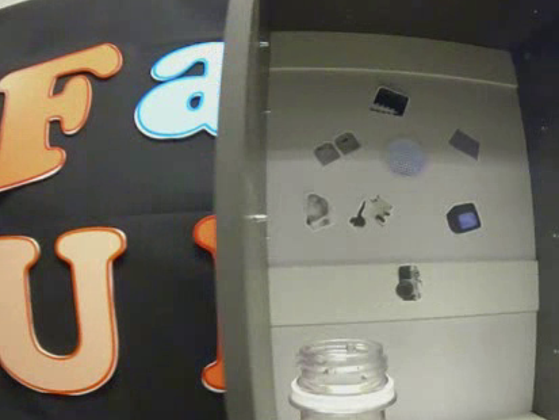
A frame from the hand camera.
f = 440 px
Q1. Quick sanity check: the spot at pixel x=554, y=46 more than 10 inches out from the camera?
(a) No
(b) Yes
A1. b

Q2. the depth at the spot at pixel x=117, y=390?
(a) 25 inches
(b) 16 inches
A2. a

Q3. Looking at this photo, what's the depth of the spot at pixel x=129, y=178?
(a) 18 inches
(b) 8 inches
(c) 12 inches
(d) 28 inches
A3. d

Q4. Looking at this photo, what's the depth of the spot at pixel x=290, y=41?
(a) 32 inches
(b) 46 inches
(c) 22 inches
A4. c

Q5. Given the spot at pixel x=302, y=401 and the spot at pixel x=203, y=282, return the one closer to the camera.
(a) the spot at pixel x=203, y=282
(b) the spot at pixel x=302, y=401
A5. b

